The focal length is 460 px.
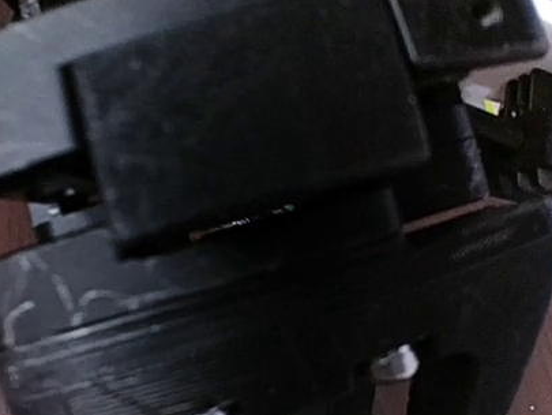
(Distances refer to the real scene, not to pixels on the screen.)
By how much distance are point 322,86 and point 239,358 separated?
0.090 feet

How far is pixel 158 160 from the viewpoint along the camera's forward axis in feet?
0.121

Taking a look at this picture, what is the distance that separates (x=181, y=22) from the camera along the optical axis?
0.037 metres

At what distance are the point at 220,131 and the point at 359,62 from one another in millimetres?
14

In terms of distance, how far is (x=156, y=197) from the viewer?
3.7 cm

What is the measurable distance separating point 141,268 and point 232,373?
1.4cm

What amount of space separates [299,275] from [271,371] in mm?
11

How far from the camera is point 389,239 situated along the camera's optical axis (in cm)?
4.6

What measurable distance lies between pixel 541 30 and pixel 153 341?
5.3 centimetres

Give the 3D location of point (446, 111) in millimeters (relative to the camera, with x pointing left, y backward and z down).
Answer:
(-19, -48, -11)

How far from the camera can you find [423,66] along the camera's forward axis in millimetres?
41

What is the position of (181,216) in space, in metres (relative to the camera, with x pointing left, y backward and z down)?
(0.008, -0.038, 0.001)

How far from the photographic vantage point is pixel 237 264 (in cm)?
4.5

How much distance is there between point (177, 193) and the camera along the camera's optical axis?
37 mm

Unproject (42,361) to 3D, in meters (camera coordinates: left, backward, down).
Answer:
(0.024, -0.042, 0.016)

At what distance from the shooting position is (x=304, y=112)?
0.126ft

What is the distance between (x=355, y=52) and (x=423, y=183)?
0.054 ft

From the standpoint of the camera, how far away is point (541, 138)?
3.50 inches
